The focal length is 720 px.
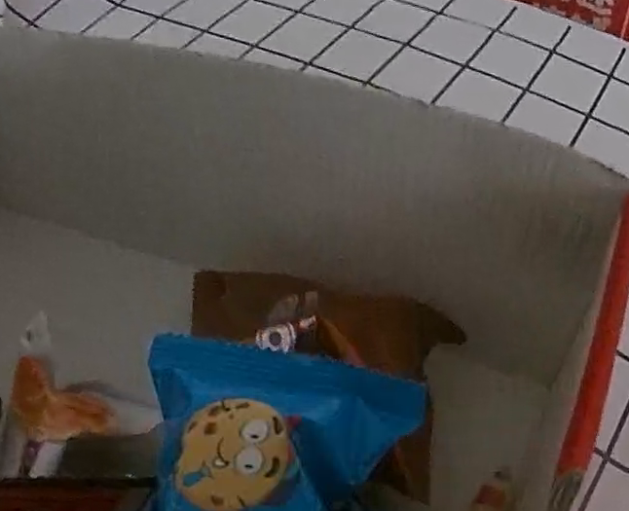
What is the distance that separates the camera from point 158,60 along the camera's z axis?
0.238 metres

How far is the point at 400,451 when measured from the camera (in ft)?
0.700

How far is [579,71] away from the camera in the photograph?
1.311ft

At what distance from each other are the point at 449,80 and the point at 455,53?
0.091 feet

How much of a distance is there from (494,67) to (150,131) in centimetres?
22.5

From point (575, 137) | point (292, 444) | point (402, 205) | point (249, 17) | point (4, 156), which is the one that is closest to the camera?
point (292, 444)

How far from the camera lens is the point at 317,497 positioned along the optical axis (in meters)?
0.124

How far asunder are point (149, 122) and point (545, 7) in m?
0.743

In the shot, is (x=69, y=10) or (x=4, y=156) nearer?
(x=4, y=156)

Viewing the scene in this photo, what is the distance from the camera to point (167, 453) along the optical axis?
0.131 meters

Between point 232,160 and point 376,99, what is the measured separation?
0.063m

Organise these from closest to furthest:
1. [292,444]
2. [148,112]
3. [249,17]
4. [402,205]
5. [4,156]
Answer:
[292,444] → [402,205] → [148,112] → [4,156] → [249,17]

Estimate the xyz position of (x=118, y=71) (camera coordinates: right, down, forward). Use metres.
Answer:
(-0.069, -0.067, 0.247)

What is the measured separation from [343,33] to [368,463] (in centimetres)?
33.9

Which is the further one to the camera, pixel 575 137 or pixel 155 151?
pixel 575 137

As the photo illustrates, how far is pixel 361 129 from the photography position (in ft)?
0.726

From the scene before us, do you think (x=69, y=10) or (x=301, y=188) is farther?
(x=69, y=10)

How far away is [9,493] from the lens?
0.175 m

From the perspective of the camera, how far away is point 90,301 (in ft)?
0.959

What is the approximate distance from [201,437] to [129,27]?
0.371 meters

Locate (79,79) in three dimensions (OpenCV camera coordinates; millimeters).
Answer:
(-86, -67, 255)

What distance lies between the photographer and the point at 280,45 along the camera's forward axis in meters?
0.419

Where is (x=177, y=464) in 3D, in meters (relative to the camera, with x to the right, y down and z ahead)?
(-0.025, 0.039, 0.129)
